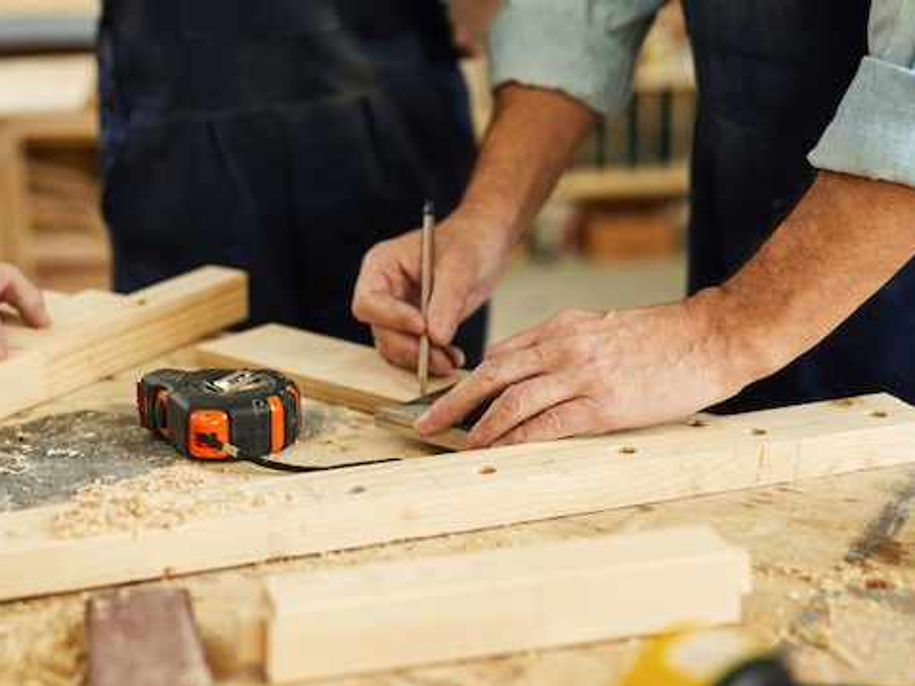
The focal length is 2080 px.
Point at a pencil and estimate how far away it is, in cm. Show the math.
Pixel: (426, 289)
Edge pixels: (423, 394), (428, 199)
Size in the image = √((428 - 423)² + (394 - 199)²) = 195 px
Real size ≈ 11.6 cm
Depth = focal length · real size / size in the image = 2080 · 11.6 / 195 = 123.7 cm
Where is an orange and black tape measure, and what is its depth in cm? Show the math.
Pixel: (220, 411)
Edge pixels: (138, 406), (300, 417)
Size in the image = √((300 - 138)² + (417 - 406)²) = 162 px
Real size ≈ 8.9 cm
Depth = focal length · real size / size in the image = 2080 · 8.9 / 162 = 114.3 cm
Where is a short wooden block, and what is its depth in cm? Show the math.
Pixel: (499, 602)
Edge pixels: (266, 629), (747, 572)
Size in the image = √((747 - 266)² + (629 - 572)²) = 484 px
Real size ≈ 21.9 cm
Depth = focal length · real size / size in the image = 2080 · 21.9 / 484 = 94.1 cm
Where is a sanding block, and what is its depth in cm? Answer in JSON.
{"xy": [146, 664], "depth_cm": 88.7}
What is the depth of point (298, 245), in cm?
162.4
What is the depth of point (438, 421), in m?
1.144
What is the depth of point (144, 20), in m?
1.547
